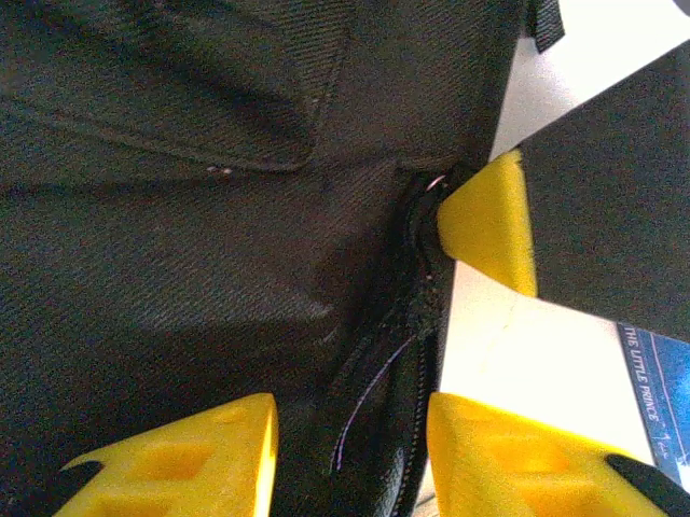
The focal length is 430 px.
the point at [654, 304] compared to the point at [320, 274], nearer ... the point at [654, 304]
the point at [654, 304]–the point at [118, 498] distance ... 9.9 cm
depth of the point at [427, 233] ... 12.2 cm
the point at [548, 444] camera distance ... 6.9 cm
the point at [118, 498] distance from viewpoint ... 5.8 cm
the point at [548, 444] ↔ the point at [557, 466] distance ... 0.4 cm
distance from camera to the point at [661, 428] ... 20.1 cm
the point at [557, 466] depth value ... 6.6 cm
